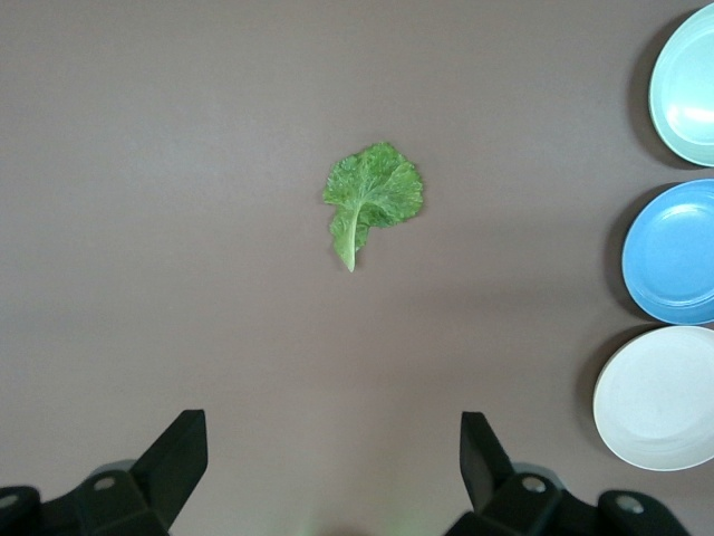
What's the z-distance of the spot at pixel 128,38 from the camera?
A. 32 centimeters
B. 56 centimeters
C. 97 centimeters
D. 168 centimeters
B.

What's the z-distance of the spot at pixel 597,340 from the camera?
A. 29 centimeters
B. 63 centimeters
B.

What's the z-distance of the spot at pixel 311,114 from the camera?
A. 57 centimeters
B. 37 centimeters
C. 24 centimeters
A.

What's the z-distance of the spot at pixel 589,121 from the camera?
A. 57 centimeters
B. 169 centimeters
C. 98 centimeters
A.

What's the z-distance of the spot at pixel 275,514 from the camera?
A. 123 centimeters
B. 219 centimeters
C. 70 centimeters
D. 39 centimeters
C.

